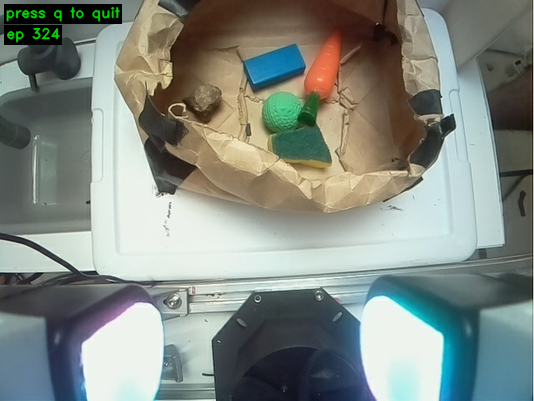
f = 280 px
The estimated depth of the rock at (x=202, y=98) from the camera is 27.6 cm.
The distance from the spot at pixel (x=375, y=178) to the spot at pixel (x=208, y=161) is 11.9 cm.
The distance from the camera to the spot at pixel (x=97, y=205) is 29.6 cm.
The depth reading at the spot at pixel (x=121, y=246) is 29.3 cm.
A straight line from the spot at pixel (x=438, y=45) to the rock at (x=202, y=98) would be 27.6 cm long.
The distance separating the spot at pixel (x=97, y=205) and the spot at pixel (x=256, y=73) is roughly 22.3 cm.
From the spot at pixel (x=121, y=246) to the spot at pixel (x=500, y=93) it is 47.8 cm.
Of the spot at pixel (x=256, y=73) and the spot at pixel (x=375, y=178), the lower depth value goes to the spot at pixel (x=375, y=178).
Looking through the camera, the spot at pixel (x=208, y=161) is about 19.5 cm away.
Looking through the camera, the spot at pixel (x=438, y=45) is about 29.5 cm away.
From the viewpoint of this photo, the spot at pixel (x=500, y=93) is 30.1 cm away.
